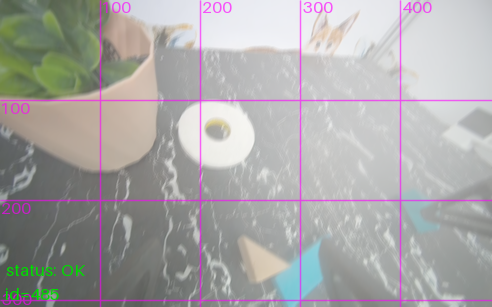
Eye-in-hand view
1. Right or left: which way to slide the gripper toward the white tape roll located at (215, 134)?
Left
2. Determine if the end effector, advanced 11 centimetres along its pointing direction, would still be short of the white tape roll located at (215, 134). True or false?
True
